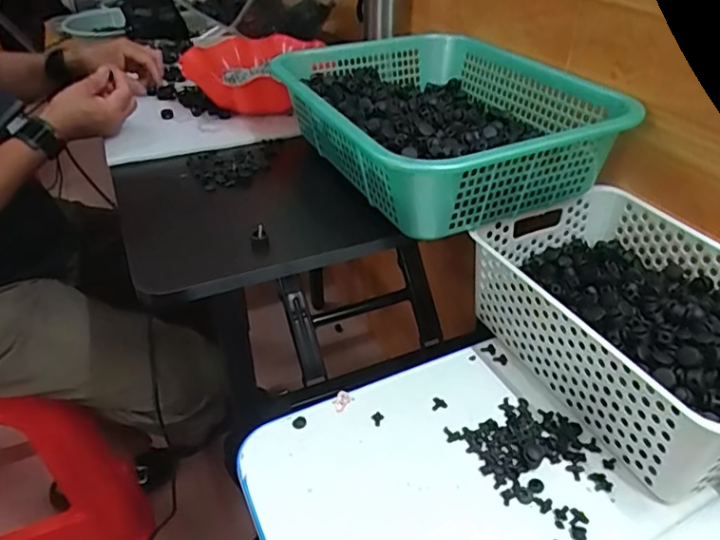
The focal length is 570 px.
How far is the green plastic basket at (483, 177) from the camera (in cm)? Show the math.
Edges: (315, 149), (644, 106)
Physical size ≈ 39.1 cm
Apparent size = √((644 - 315)² + (149 - 106)²) = 332 px
Depth = focal length × physical size / apparent size = 570 × 39.1 / 332 = 67.1 cm
